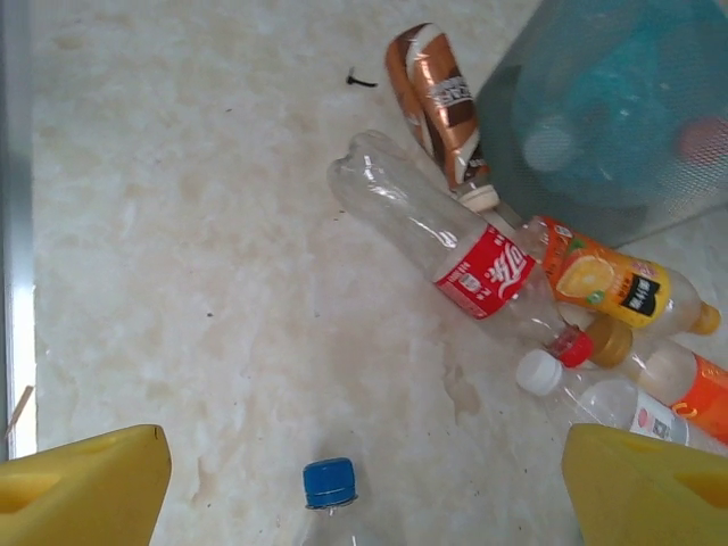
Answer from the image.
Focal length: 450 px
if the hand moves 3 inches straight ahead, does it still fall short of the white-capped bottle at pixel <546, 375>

Yep

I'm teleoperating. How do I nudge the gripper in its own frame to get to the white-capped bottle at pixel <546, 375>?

Right by 5.2 inches / down by 5.2 inches / forward by 7.4 inches

